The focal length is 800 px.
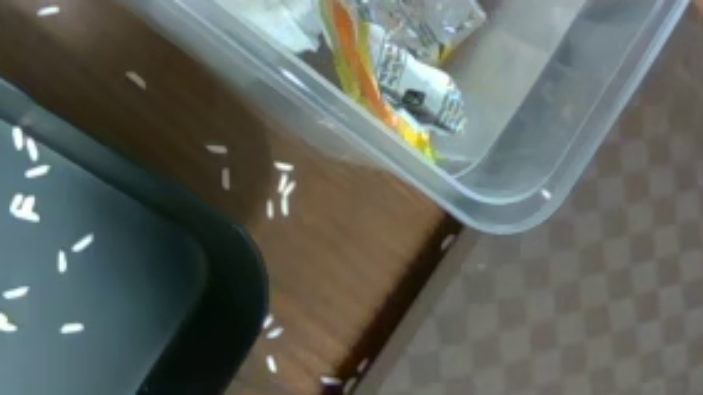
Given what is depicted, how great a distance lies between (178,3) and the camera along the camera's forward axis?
0.513ft

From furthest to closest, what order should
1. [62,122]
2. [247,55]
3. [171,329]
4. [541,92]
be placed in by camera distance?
[171,329], [62,122], [541,92], [247,55]

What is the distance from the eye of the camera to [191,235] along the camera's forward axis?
0.833 feet

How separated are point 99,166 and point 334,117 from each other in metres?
0.102

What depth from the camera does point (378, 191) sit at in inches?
10.93

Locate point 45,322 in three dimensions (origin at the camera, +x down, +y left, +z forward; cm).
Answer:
(3.7, 9.0, 24.1)

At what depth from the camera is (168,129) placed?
0.251m

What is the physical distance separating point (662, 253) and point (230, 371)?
18.2 centimetres

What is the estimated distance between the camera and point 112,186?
0.245 metres

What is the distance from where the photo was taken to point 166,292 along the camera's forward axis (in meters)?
0.253

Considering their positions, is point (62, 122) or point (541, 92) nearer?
point (541, 92)

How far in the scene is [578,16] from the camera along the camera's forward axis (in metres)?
0.221

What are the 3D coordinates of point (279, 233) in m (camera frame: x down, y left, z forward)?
(0.012, 0.023, 0.267)

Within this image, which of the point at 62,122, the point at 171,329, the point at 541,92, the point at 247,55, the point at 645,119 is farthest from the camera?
the point at 645,119

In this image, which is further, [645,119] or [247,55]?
[645,119]

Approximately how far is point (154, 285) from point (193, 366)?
1.10 inches

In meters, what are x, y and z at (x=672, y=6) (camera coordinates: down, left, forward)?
(-0.048, -0.081, 0.197)

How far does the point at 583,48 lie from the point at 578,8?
1.9cm

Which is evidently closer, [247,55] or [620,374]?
[247,55]

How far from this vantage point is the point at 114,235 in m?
0.246

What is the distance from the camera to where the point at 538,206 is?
0.188 metres

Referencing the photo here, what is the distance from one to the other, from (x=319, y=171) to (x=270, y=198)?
19 mm

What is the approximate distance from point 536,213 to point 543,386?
13.8cm
